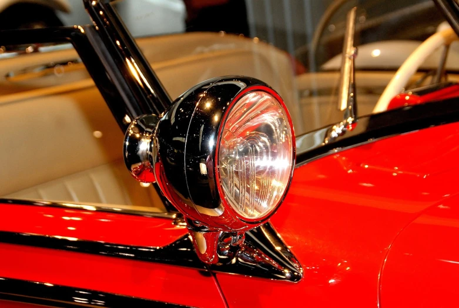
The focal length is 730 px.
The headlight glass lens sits 797 mm from the camera.
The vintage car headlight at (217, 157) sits 731 mm from the camera.
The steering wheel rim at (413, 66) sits 1242 mm from the camera.
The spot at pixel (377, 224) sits 836 mm from the camera.
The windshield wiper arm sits 1104 mm from the camera.
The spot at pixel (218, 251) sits 832 mm from the camera.
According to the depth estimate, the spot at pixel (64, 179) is 1155 mm from the camera.
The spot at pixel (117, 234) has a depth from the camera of 924 mm.
